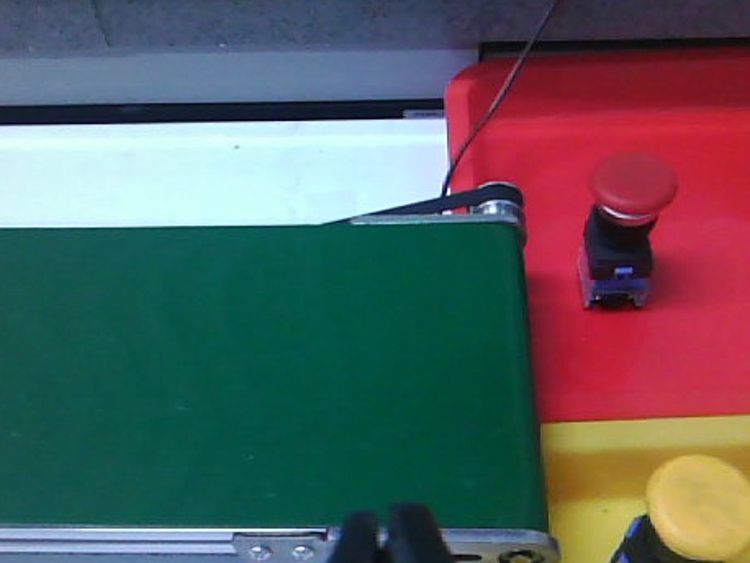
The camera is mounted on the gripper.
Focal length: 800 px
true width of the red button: 0.04 m
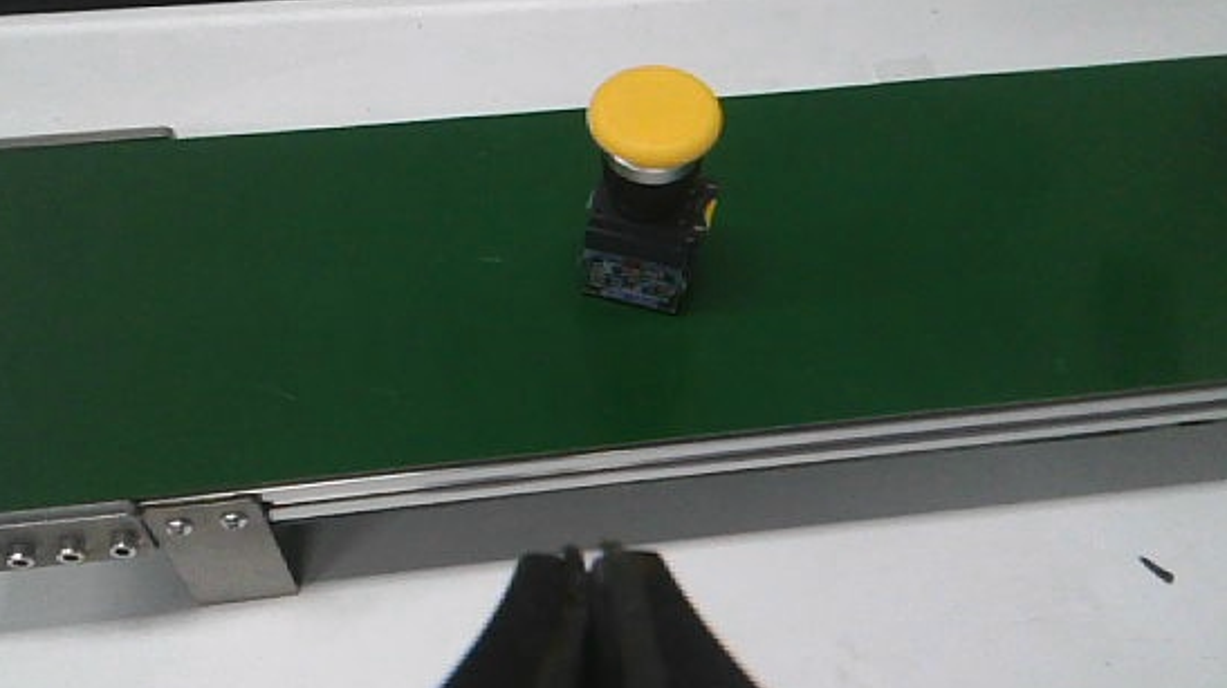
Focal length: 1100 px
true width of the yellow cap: 0.04 m
